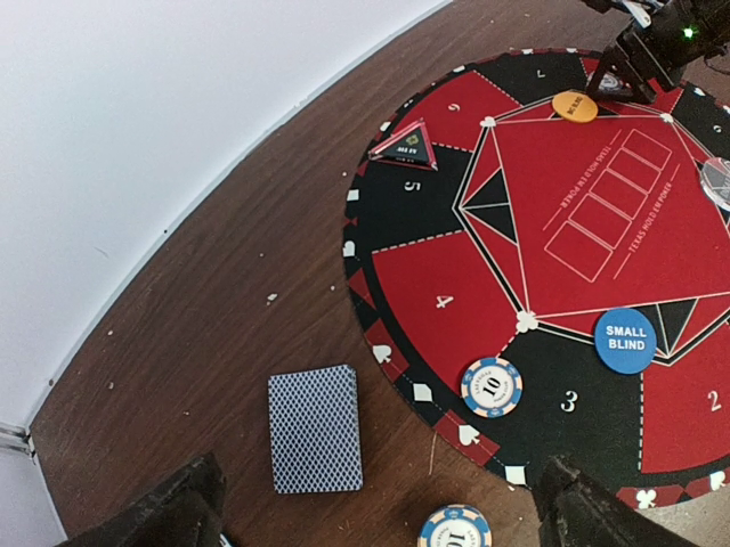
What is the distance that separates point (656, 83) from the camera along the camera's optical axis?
323 mm

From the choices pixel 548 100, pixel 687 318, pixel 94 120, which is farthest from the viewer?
pixel 548 100

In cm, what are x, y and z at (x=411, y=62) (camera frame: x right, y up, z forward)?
(4.5, 28.3, 43.0)

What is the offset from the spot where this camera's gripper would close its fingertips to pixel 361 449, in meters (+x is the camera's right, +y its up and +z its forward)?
(-0.011, -0.059, 0.153)

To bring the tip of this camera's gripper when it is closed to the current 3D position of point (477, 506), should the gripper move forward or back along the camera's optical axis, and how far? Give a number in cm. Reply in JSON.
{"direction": "forward", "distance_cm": 11.9}

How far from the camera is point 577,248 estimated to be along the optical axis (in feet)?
0.88

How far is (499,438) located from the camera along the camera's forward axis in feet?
0.74

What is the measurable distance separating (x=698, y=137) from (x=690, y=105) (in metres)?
0.06

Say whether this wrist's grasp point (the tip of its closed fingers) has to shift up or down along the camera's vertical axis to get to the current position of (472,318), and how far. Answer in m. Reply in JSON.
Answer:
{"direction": "up", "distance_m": 0.029}

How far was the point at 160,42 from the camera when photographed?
290 millimetres

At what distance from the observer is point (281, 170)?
1.281 ft

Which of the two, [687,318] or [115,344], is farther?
[115,344]

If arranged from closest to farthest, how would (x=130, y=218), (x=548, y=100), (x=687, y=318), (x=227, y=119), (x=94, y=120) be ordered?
(x=687, y=318), (x=94, y=120), (x=548, y=100), (x=130, y=218), (x=227, y=119)

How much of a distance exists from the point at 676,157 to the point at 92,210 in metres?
0.60

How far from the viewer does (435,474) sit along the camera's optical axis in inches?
8.96

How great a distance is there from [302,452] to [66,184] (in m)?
0.35

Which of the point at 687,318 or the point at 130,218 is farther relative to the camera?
the point at 130,218

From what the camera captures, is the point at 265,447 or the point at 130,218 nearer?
the point at 265,447

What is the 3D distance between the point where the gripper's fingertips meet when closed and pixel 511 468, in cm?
16.2

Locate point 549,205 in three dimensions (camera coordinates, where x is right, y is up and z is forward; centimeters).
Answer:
(14.3, 6.6, 29.1)

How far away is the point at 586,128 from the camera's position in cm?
31.7

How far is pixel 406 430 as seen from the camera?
0.806ft

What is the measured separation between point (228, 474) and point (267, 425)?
0.174 ft

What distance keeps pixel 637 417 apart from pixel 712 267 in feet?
0.47

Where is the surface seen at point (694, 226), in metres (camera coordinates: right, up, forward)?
(0.271, 0.050, 0.247)

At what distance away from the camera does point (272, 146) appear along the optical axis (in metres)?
0.42

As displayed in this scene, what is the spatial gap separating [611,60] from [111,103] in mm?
481
